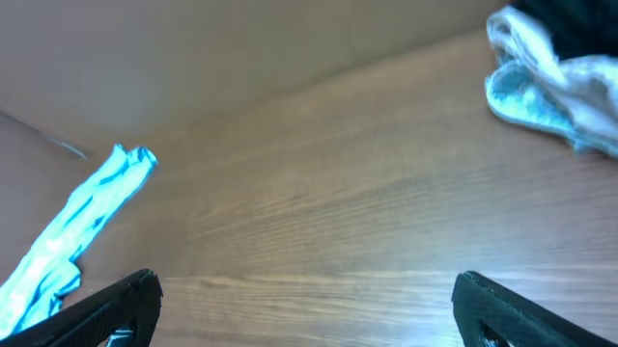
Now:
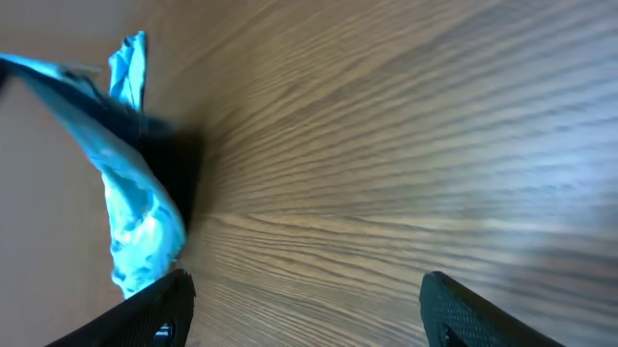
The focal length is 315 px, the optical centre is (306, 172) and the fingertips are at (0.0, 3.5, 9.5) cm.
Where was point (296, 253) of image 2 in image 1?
[281, 301]
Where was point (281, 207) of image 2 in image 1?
[272, 269]
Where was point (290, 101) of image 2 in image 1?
[296, 203]
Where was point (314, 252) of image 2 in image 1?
[298, 298]
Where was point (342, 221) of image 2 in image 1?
[327, 276]
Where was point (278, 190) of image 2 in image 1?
[272, 258]
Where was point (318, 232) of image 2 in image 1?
[304, 285]
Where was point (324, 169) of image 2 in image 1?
[316, 244]
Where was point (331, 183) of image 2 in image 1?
[321, 253]
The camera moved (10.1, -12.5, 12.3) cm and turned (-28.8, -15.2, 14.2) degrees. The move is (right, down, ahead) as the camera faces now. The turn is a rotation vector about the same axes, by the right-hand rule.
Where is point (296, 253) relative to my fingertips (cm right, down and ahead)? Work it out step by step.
In image 1: (281, 301)
Lens distortion: small
Corrected for the turn = (281, 301) rotated by (28.8, 15.2, -14.2) degrees = (377, 129)
Parallax in y = 129 - 253 = -124 px
Pixels from centre = 129 - 172 = -43 px
Depth = (focal length × move down - pixels from centre × move ahead) / parallax = (315 × (-12.5) - (-43) × 12.3) / (-124) = (-3937.5 - (-528.9)) / (-124) = -3408.6 / (-124) = 27.5 cm
Right of the camera = (x - centre x) × depth / focal length = (296 - 306) × 27.5 / 315 = -0.9 cm
Down from the camera = (y - centre y) × depth / focal length = (253 - 172) × 27.5 / 315 = 7.1 cm
Offset = (right, down, depth) - fingertips = (-0.9, 7.1, 27.5) - (0.0, 3.5, 9.5) = (-0.9, 3.6, 18.0) cm
Is that point where the fingertips would close? no
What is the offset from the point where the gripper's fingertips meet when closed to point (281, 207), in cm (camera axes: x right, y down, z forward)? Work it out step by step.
In image 1: (272, 269)
Lens distortion: small
Corrected for the turn = (272, 269) rotated by (28.8, 15.2, -14.2) degrees = (362, 102)
Parallax in y = 102 - 207 = -105 px
Pixels from centre = 102 - 172 = -70 px
Depth = (focal length × move down - pixels from centre × move ahead) / parallax = (315 × (-12.5) - (-70) × 12.3) / (-105) = (-3937.5 - (-861)) / (-105) = -3076.5 / (-105) = 29.3 cm
Right of the camera = (x - centre x) × depth / focal length = (281 - 306) × 29.3 / 315 = -2.3 cm
Down from the camera = (y - centre y) × depth / focal length = (207 - 172) × 29.3 / 315 = 3.3 cm
Offset = (right, down, depth) - fingertips = (-2.3, 3.3, 29.3) - (0.0, 3.5, 9.5) = (-2.3, -0.2, 19.8) cm
Is that point where the fingertips would close? no
